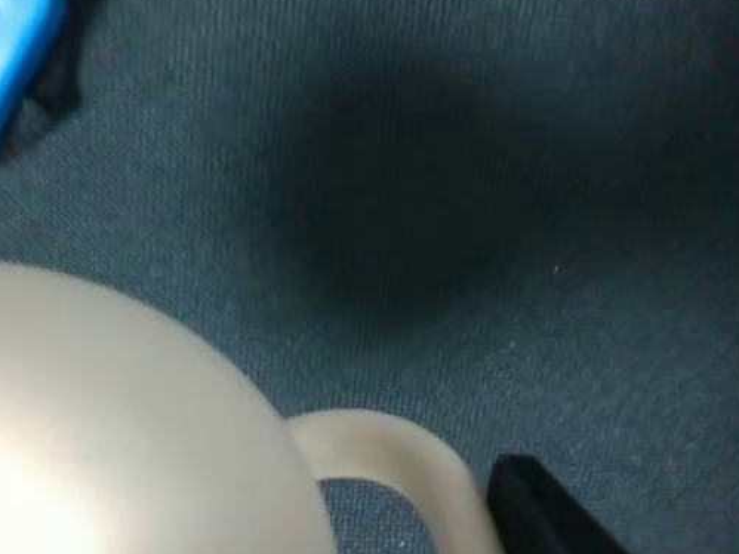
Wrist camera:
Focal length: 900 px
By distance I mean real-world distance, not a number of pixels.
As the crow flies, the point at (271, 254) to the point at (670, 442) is 5.1 inches.
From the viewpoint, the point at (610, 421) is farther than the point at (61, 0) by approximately 2.3 inches.
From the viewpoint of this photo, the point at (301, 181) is 9.3 inches away.
